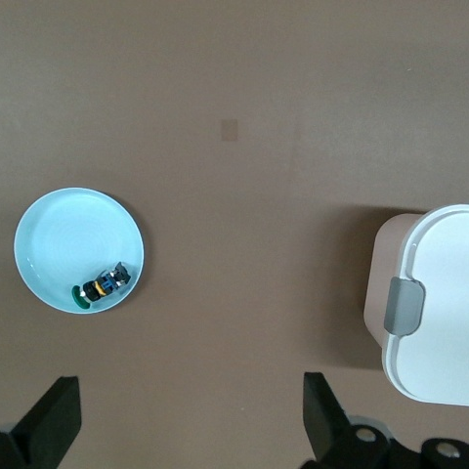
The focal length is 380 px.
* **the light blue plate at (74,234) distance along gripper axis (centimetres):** 39.2
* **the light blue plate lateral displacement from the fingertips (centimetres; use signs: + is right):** -20.0
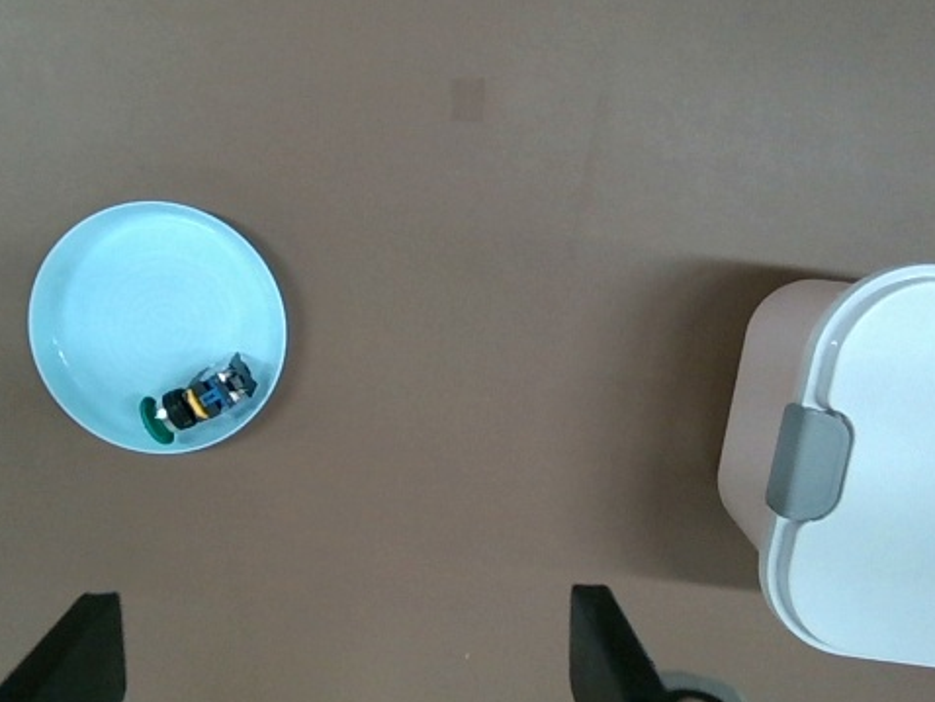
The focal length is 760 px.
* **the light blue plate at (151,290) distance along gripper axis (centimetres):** 39.5
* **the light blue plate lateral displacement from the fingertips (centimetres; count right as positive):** -17.2
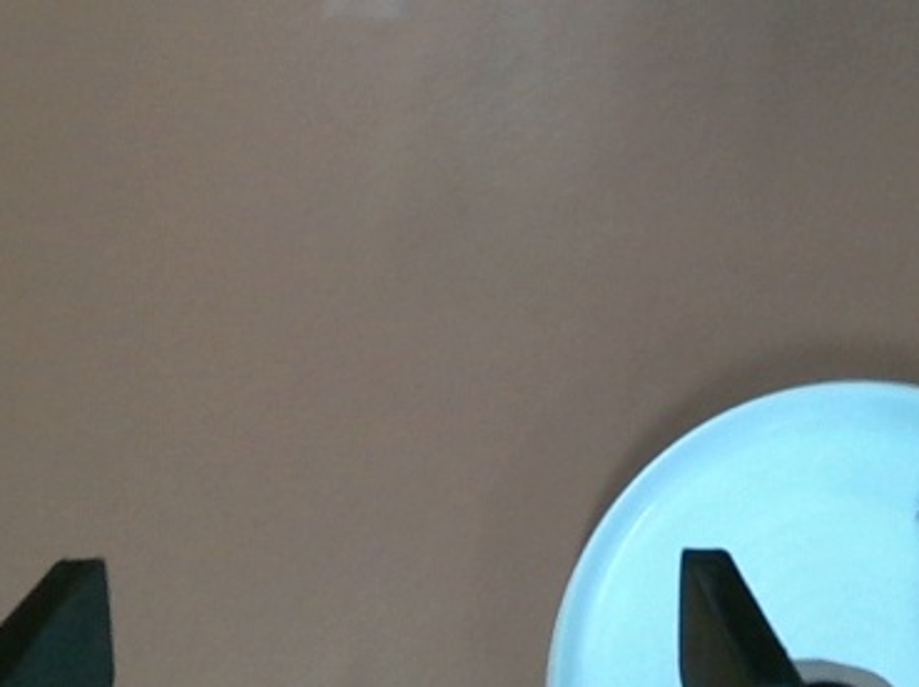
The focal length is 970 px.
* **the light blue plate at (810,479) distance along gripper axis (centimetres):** 13.3
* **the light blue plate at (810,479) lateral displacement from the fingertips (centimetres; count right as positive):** +11.9
